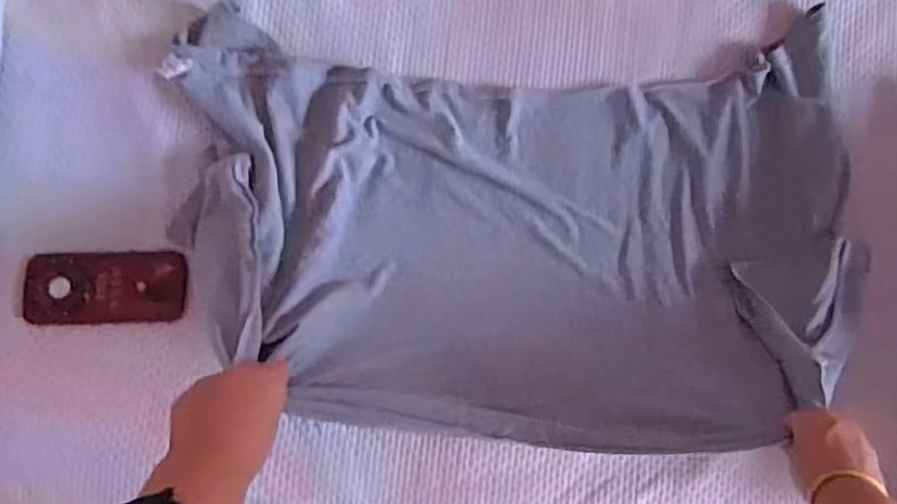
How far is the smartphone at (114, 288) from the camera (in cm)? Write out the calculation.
Edge pixels: (21, 291), (188, 286)
Actual size across the line of sight ≈ 19.3 cm
Size in the image = √((188 - 21)² + (291 - 286)²) = 167 px
Focal length ≈ 680 px
Distance from the camera = focal length · actual size / size in the image = 680 · 19.3 / 167 = 78.6 cm
